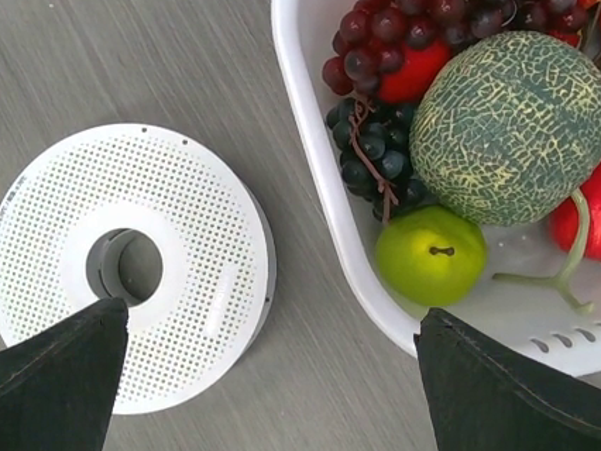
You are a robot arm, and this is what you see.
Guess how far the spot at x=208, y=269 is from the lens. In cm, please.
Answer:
36.8cm
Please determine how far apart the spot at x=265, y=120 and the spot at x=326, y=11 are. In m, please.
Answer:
0.122m
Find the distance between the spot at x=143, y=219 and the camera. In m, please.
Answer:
0.373m
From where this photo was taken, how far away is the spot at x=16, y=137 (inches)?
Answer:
17.7in
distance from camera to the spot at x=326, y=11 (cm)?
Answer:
33.8cm
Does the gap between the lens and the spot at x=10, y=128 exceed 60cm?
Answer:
No
